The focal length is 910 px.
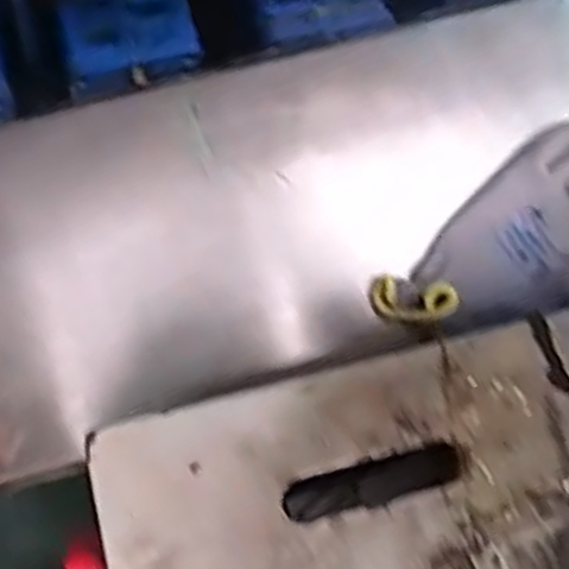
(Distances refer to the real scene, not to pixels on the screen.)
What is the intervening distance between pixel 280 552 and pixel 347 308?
20.2cm

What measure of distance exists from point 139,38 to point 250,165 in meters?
0.14

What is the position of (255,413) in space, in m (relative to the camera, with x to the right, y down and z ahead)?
(-0.012, 0.056, 0.396)

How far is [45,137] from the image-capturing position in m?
0.59

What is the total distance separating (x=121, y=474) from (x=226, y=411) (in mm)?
52

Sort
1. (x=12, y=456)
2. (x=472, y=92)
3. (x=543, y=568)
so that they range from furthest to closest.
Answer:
(x=472, y=92), (x=12, y=456), (x=543, y=568)

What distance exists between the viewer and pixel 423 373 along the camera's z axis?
403 millimetres

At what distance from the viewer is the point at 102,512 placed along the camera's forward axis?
0.39 m

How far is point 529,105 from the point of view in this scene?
600 millimetres

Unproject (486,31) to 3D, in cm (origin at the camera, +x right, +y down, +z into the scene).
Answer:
(13.6, -17.1, 60.8)

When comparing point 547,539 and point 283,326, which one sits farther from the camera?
point 283,326

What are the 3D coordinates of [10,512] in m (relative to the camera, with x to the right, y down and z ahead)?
(-0.384, 0.319, 1.271)

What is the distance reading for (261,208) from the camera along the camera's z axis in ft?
1.89

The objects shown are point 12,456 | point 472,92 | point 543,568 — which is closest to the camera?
point 543,568

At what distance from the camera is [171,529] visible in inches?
15.25

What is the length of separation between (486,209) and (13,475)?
1.093 ft

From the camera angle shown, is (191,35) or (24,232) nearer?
(24,232)

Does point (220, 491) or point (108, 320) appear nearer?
point (220, 491)

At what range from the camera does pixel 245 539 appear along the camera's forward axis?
0.39m

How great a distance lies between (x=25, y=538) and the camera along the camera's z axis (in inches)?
48.76

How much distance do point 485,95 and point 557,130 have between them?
0.176 feet

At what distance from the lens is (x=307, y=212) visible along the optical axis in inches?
22.66

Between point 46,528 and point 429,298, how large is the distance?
872 millimetres
